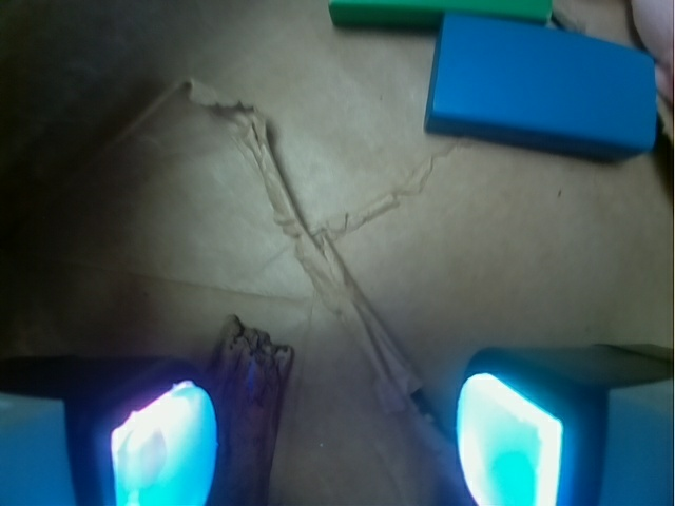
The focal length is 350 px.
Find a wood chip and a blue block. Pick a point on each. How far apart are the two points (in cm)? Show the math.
Wood chip: pixel (250, 406), depth ≈ 10.5 cm
Blue block: pixel (541, 84), depth ≈ 8.7 cm
Difference in the image plane ≈ 12.1 cm
Depth difference = 10.5 − 8.7 = 1.8 cm
Straight-line distance = √(difference in the image plane² + depth difference²) = √(12.1² + 1.8²) = 12.2 cm
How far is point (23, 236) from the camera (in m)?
0.109
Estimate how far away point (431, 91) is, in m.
0.095
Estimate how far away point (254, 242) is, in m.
0.105
